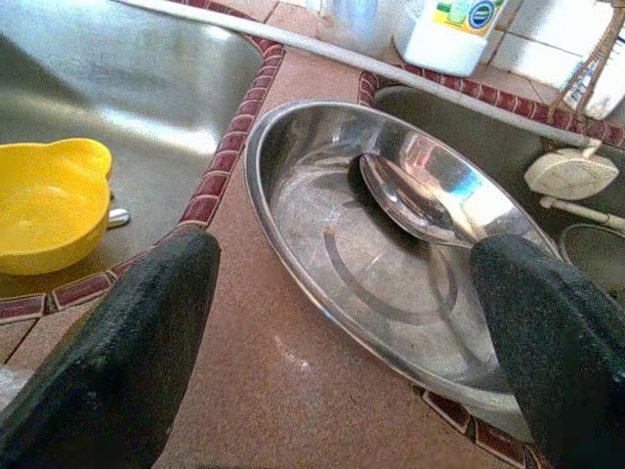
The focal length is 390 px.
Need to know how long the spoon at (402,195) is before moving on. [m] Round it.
~0.07m

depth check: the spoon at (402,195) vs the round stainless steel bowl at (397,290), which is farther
The spoon

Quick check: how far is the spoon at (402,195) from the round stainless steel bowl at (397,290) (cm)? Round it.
~5cm

